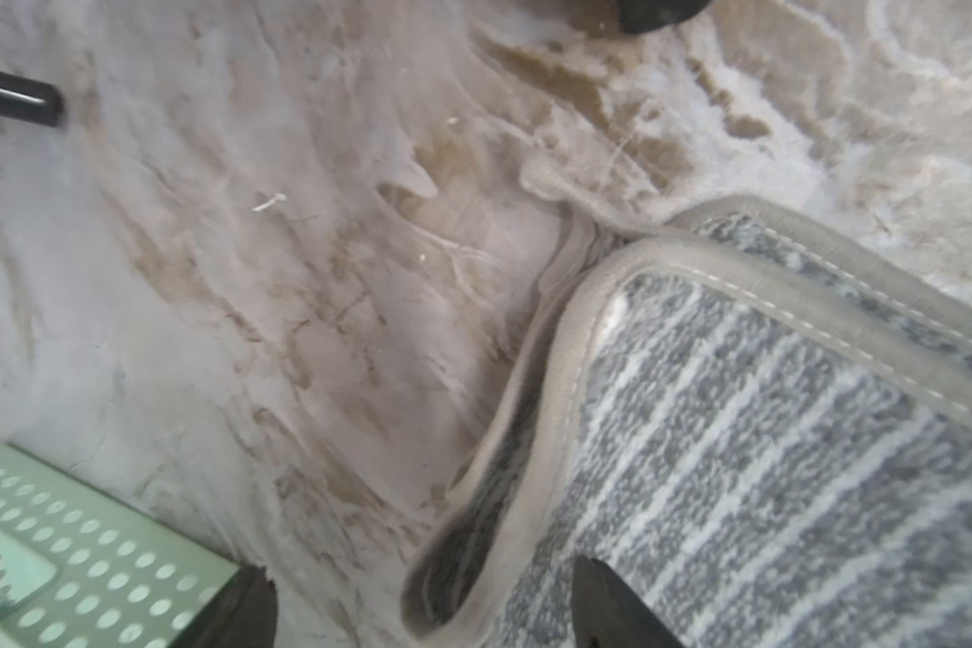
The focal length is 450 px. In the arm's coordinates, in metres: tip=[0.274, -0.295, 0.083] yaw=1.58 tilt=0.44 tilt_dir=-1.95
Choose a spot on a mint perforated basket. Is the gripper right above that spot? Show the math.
Mint perforated basket: at (29, 591)
Spot straight below the gripper: (500, 434)
Gap right in the image ~ -0.211 m
Gap up in the image ~ -0.099 m
Image right, in the arm's axes = (cos(yaw), sin(yaw)) = (cos(1.58), sin(1.58)) = (-0.009, 1.000)
Image up, in the arm's axes = (-sin(yaw), cos(yaw)) = (-1.000, -0.009)
Move = gap right * image right + gap up * image up = -0.211 * (-0.009, 1.000) + (-0.099) * (-1.000, -0.009) = (0.101, -0.210) m
Target = tip + move = (0.274, -0.295) + (0.101, -0.210) = (0.375, -0.505) m
Distance to move = sqrt(0.101**2 + (-0.210)**2) = 0.233 m
Lined up (within 0.02 m)? 0.233 >= 0.02, so no
